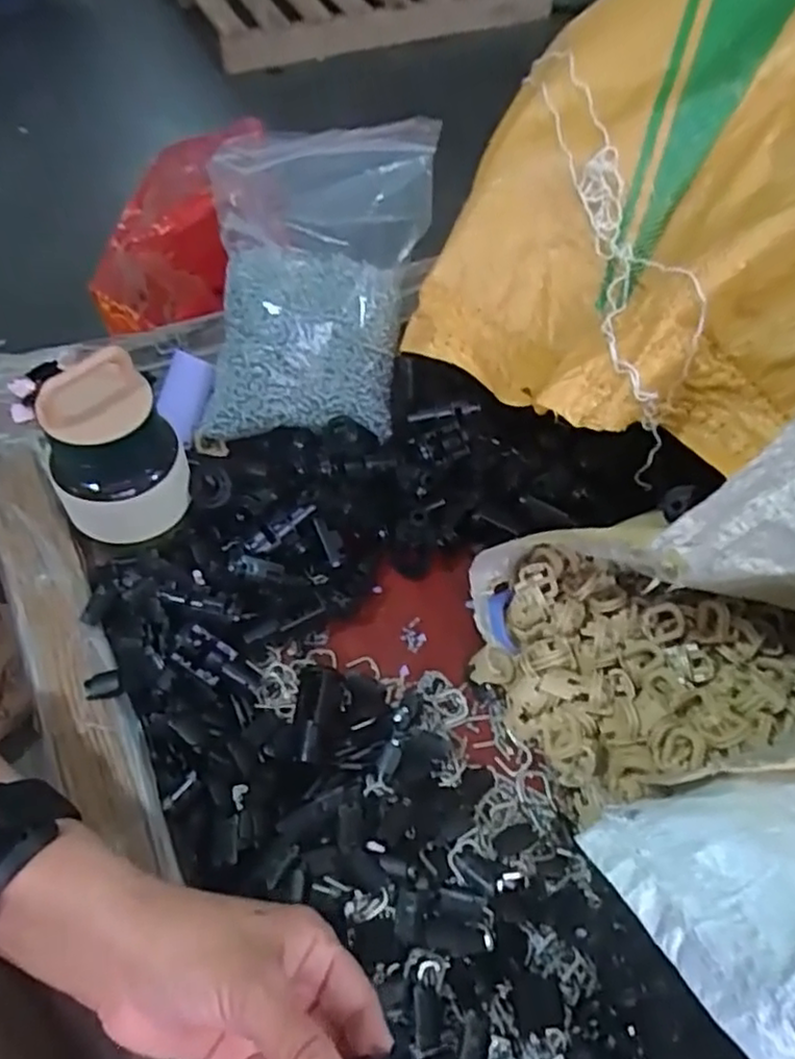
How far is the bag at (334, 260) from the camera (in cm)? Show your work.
Edges: (320, 132), (320, 427)
True span ≈ 19.8 cm
Span in pixels = 427 - 132 = 295 px
Focal length ≈ 700 px
Distance = focal length · true span / span in pixels = 700 · 19.8 / 295 = 47.0 cm
